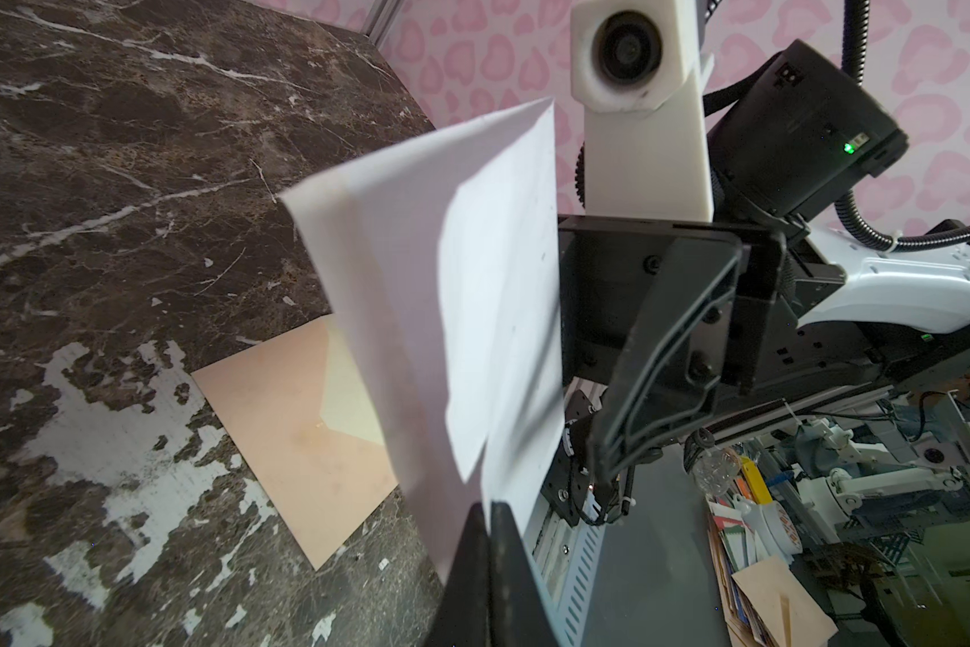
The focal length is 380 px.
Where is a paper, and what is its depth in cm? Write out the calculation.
Location: (287, 396)
Opposite edges: (260, 343), (368, 514)
Apparent span = sqrt((368 - 260)**2 + (514 - 343)**2) = 202 px
Actual span ~ 16.1 cm
Distance = focal length * actual span / apparent span = 380 * 16.1 / 202 = 30.3 cm
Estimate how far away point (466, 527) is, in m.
0.081
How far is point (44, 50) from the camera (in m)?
0.322
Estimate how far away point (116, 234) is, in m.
0.292
